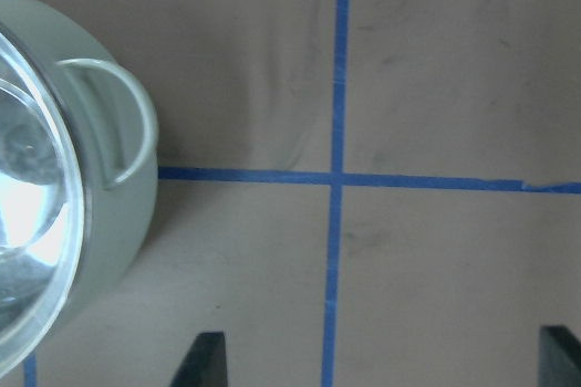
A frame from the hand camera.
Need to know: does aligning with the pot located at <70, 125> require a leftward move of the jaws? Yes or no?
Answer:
Yes.
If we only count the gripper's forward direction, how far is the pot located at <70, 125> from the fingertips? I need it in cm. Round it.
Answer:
11
